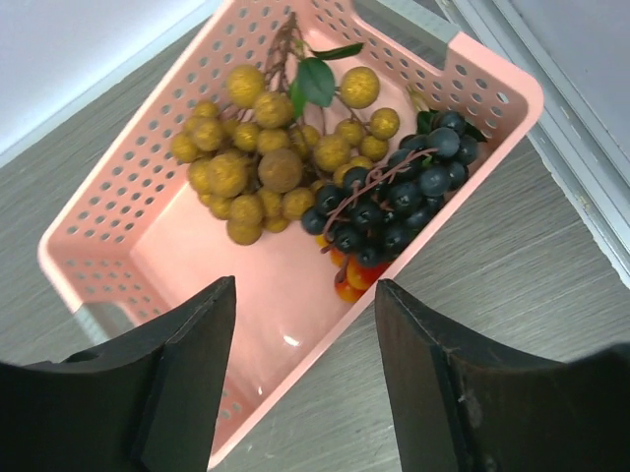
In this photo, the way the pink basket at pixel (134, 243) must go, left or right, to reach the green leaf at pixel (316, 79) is right.
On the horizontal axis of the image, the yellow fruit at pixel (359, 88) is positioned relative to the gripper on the right.
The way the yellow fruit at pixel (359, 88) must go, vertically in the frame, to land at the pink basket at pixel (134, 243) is down.
